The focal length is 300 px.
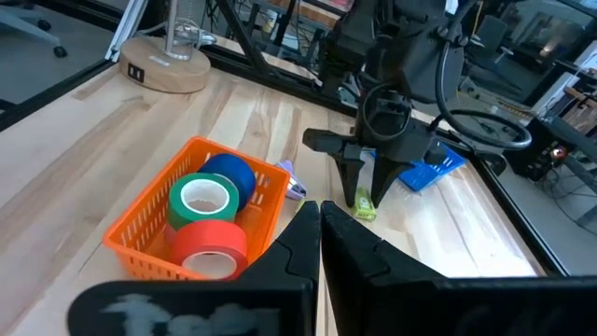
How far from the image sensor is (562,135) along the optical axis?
9.160ft

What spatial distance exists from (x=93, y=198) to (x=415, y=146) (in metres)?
0.326

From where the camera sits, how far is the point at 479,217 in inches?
19.97

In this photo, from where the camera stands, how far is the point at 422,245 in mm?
402

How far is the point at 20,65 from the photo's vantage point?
1665mm

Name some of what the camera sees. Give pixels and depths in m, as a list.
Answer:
- red roll [210, 246]: 0.224 m
- orange basket [141, 229]: 0.250 m
- green roll [203, 198]: 0.275 m
- blue roll [231, 175]: 0.299 m

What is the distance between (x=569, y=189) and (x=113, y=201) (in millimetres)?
3921

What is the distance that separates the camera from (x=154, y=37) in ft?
1.708

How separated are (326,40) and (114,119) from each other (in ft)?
1.273

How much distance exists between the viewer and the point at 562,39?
3.850m

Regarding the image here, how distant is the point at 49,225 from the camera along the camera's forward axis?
256 mm

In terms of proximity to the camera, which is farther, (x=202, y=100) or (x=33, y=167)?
(x=202, y=100)

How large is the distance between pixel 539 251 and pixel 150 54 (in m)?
0.685

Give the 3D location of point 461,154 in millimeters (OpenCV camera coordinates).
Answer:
(369, -27, 681)

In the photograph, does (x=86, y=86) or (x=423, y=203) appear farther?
(x=423, y=203)

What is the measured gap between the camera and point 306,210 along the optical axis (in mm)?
97

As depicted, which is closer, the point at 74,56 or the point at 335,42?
the point at 335,42

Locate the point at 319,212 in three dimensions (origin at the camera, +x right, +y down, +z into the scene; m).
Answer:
(0.007, 0.014, 0.096)
